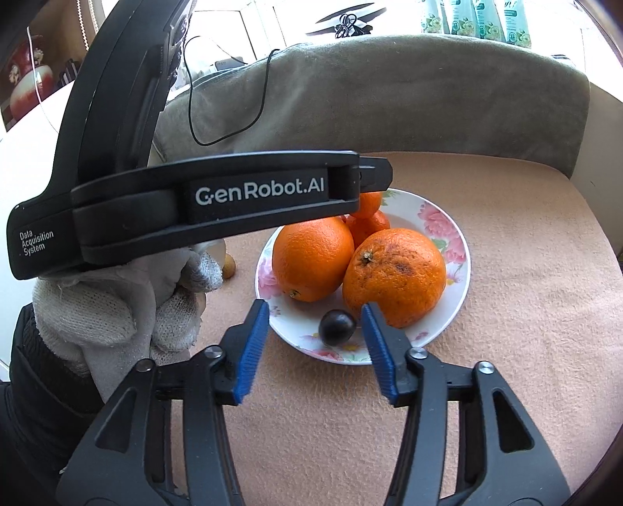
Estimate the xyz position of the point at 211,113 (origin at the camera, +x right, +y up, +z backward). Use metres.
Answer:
(-0.172, 0.224, -0.337)

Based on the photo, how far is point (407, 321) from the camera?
13.5 cm

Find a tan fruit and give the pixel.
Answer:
[229,266]

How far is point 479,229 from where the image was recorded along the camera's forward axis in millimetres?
206

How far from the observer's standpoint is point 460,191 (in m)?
0.248

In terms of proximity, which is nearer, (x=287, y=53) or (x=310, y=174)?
(x=310, y=174)

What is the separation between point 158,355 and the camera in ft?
0.281

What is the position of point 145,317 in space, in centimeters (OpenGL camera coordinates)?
(-6.6, -2.8, -7.5)

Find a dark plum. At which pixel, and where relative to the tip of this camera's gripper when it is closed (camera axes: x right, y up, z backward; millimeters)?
(337, 327), offset (14, -14, -12)

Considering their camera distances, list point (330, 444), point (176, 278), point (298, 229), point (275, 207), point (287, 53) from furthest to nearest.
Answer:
point (287, 53), point (298, 229), point (330, 444), point (176, 278), point (275, 207)

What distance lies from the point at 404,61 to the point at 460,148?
0.484ft

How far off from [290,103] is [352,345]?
1.016 feet

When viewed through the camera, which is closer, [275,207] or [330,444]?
[275,207]

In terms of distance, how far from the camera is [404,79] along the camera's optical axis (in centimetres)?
23.2

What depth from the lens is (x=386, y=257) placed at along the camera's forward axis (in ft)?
0.462

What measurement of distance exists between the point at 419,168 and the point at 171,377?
33.5 cm

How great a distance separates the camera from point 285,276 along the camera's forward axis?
0.173 meters

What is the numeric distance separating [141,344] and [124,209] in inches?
2.66

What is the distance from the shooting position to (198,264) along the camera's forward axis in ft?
0.306

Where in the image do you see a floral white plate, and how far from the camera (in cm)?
(456, 229), 17.9 cm
